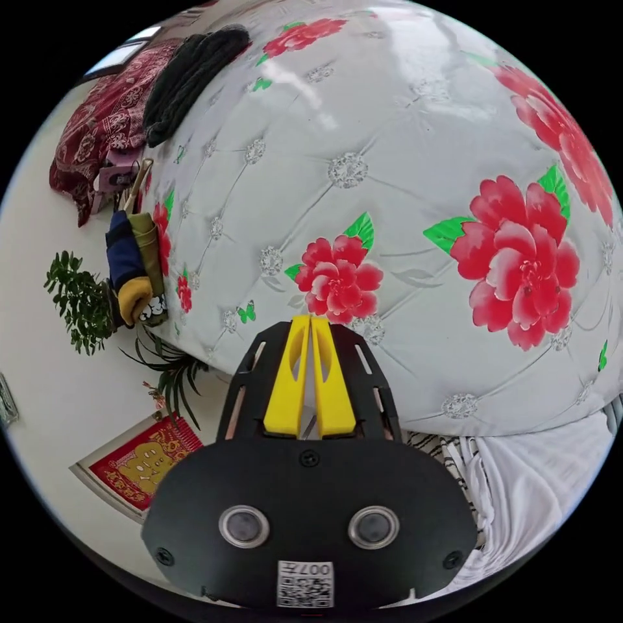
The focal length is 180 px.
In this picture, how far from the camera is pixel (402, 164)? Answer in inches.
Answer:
Roughly 4.2 inches from the viewpoint.
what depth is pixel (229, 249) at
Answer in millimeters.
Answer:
About 232 millimeters.
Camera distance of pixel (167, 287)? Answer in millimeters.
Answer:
Around 407 millimeters.
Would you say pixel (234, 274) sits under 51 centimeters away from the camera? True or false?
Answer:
True
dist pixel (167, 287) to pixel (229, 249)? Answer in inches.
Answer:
About 13.3 inches, straight-line.
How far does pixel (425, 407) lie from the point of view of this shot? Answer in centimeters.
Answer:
Roughly 15.2 centimeters.
